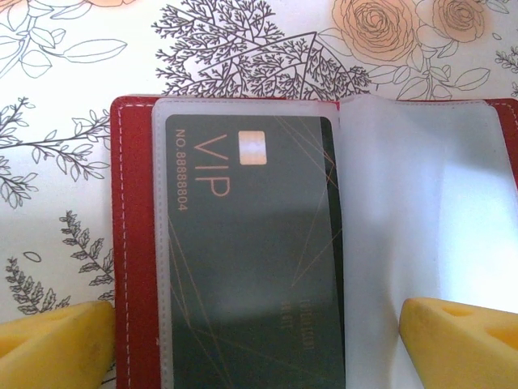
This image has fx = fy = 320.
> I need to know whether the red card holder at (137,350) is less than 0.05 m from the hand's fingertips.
Yes
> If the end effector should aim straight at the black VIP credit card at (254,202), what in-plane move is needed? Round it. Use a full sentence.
Aligning the claw with the black VIP credit card in the tool frame takes 0.00 m to the left and 0.03 m up.
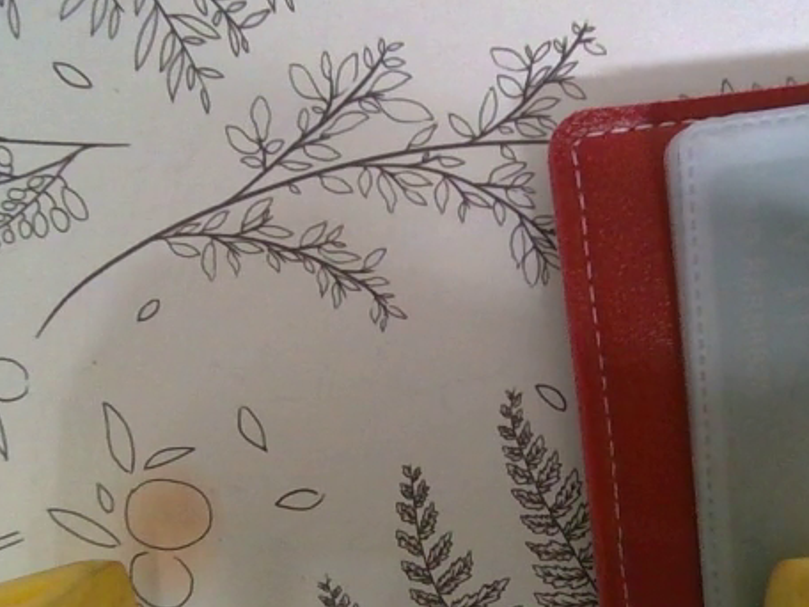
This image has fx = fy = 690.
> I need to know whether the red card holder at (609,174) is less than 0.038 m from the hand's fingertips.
No
